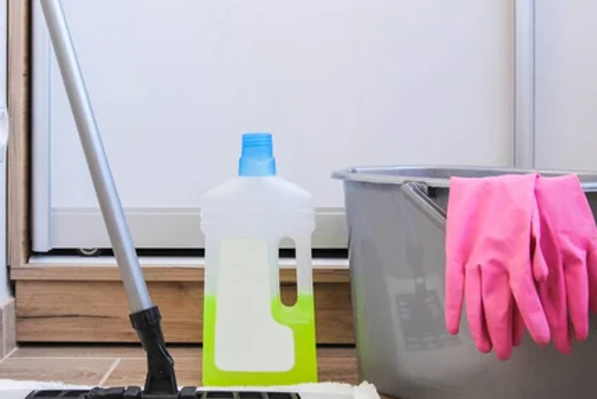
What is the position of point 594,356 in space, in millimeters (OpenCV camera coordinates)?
(309, 164, 1013)

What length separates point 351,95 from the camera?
136 cm

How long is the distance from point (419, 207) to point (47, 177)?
23.3 inches

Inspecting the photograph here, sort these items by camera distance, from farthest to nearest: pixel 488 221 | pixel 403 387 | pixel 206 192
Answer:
pixel 206 192 → pixel 403 387 → pixel 488 221

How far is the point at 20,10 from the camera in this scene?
4.31 ft

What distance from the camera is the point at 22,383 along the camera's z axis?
109 cm

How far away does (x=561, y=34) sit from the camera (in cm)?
136

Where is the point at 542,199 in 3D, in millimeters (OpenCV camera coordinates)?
(232, 0, 921)

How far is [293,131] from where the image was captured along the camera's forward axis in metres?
1.36

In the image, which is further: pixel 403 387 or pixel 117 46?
pixel 117 46

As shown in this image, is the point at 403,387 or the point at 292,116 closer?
the point at 403,387

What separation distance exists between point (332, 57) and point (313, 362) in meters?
0.43

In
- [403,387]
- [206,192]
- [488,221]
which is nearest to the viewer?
[488,221]

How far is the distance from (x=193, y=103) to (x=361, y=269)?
387 millimetres

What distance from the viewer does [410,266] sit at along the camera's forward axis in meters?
1.06

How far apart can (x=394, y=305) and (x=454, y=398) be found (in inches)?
4.7

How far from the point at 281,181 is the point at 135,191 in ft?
0.82

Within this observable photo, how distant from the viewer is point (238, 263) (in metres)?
1.18

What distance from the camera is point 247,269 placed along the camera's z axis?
118 centimetres

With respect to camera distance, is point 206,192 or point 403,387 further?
point 206,192

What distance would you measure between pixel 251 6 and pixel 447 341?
1.88 feet

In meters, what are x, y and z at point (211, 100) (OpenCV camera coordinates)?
(-0.12, -0.14, 1.36)

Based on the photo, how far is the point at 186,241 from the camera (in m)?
1.37
